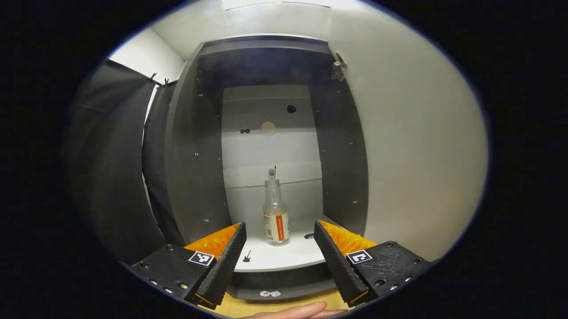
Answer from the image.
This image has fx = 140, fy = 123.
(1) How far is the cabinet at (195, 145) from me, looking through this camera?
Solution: I'd say 276 mm.
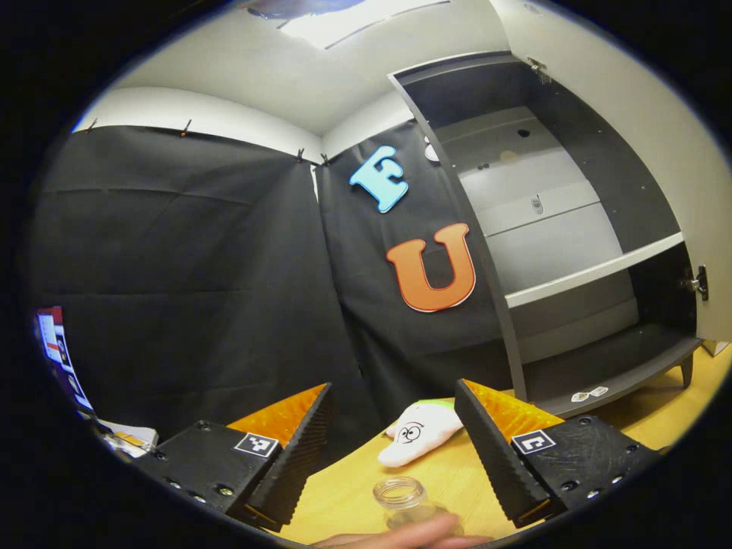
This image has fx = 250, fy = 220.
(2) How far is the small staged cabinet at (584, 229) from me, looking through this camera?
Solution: I'd say 392 mm.
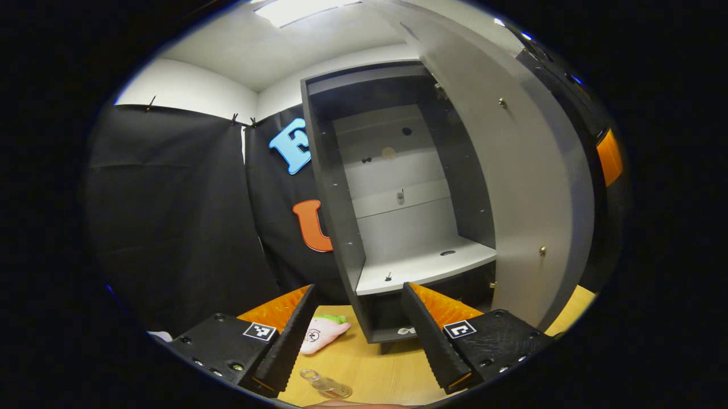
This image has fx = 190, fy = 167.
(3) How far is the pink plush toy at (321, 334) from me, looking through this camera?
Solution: I'd say 505 mm.
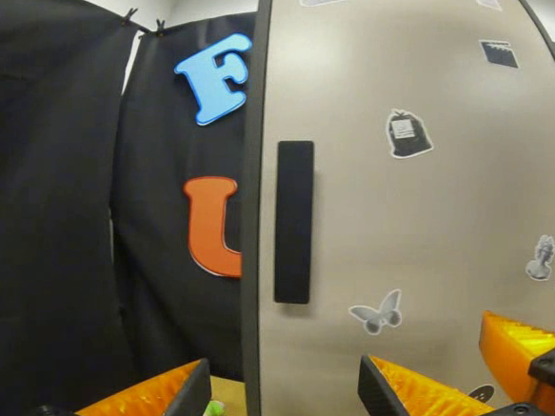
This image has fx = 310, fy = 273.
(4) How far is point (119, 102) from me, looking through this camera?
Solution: I'd say 881 mm.
